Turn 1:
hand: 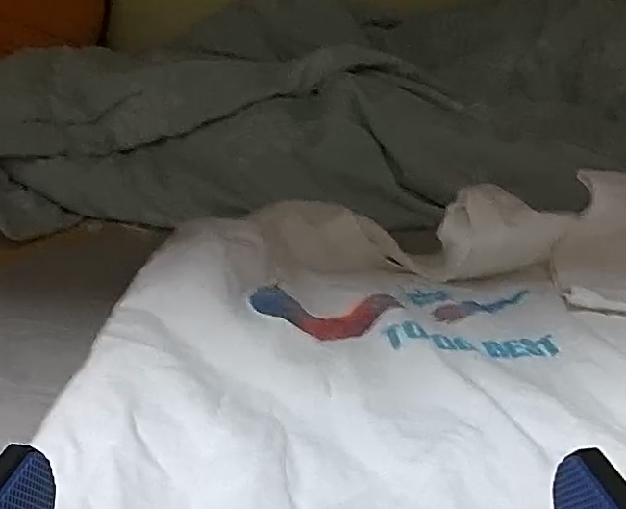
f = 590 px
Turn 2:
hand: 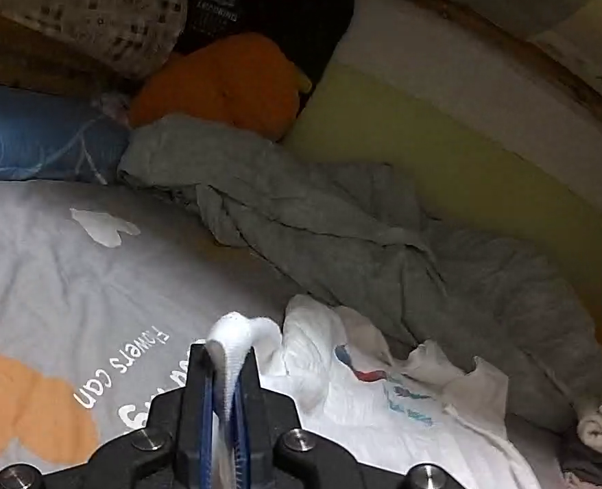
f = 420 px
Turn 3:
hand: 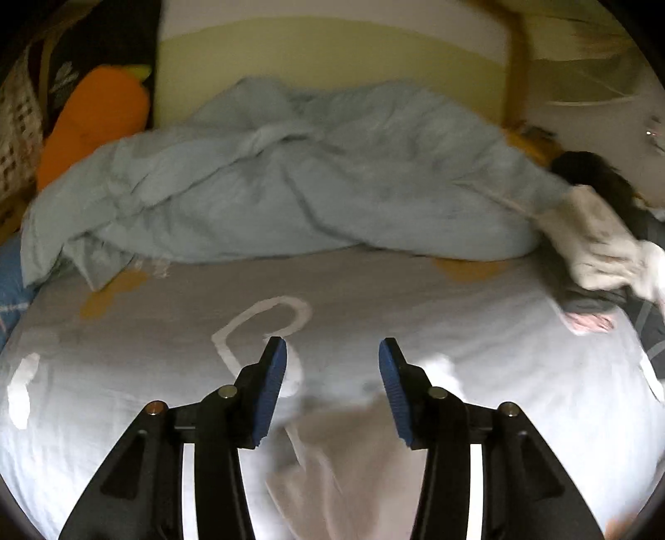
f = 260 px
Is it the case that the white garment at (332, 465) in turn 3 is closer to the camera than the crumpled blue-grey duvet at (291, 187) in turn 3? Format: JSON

{"value": true}

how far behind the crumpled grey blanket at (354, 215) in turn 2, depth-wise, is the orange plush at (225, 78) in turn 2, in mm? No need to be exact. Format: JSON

{"value_mm": 169}

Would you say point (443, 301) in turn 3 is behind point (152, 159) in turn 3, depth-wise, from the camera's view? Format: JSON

{"value": false}

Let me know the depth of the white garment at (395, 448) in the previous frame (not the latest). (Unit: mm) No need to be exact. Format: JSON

{"value_mm": 413}

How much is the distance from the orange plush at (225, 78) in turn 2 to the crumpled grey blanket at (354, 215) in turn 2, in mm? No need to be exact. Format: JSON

{"value_mm": 541}

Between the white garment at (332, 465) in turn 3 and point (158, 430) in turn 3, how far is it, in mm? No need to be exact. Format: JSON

{"value_mm": 146}

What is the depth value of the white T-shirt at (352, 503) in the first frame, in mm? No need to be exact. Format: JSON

{"value_mm": 185}

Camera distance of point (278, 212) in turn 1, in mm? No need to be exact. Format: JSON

{"value_mm": 434}

